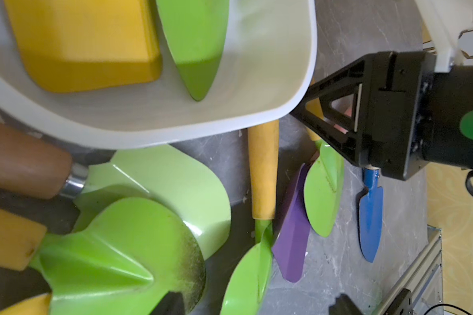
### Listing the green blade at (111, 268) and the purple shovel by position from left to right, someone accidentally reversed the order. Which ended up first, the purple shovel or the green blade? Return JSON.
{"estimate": "the purple shovel"}

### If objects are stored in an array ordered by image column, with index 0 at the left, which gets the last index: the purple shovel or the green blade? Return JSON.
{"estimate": "the purple shovel"}

